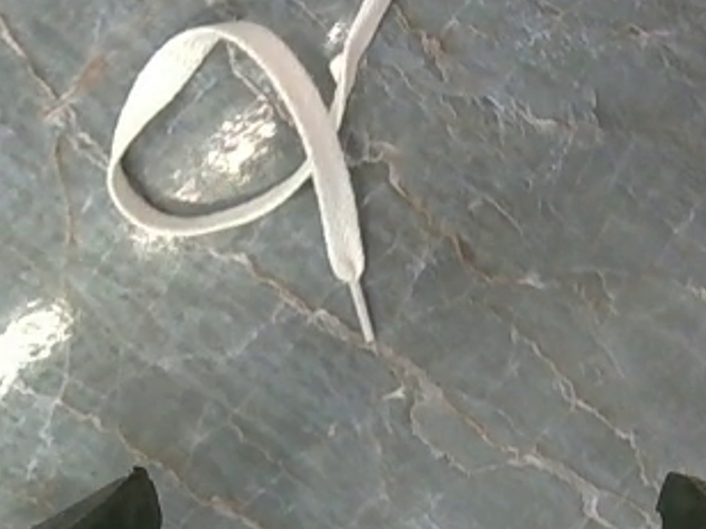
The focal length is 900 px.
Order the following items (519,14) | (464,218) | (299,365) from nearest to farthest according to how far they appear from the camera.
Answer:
(519,14) < (464,218) < (299,365)

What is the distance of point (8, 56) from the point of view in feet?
0.65

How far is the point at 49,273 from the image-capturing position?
22.4 centimetres

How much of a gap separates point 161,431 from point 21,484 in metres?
0.05

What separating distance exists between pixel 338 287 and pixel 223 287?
1.10 inches

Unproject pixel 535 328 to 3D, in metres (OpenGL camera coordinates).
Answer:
(0.045, -0.016, -0.217)

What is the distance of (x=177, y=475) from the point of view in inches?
9.87

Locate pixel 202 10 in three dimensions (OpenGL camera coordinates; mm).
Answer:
(-30, 51, -190)

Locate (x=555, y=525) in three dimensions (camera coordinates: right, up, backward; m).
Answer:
(0.058, -0.074, -0.246)

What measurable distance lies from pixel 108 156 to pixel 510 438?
12.1cm

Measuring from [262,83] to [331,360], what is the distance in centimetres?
7.1

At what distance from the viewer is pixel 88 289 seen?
0.737ft

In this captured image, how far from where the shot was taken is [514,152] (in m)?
0.20

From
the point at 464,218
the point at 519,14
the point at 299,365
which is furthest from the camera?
the point at 299,365

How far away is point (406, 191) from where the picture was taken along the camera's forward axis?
204 millimetres

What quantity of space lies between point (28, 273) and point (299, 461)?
84 mm

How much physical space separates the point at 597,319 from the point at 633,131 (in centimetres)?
4.7

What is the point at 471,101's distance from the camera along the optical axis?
7.58 inches

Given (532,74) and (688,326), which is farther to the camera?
(688,326)

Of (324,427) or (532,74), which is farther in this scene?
(324,427)

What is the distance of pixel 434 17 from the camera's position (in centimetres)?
18.6

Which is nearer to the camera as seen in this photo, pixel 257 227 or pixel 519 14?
pixel 519 14

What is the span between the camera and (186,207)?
21.1cm
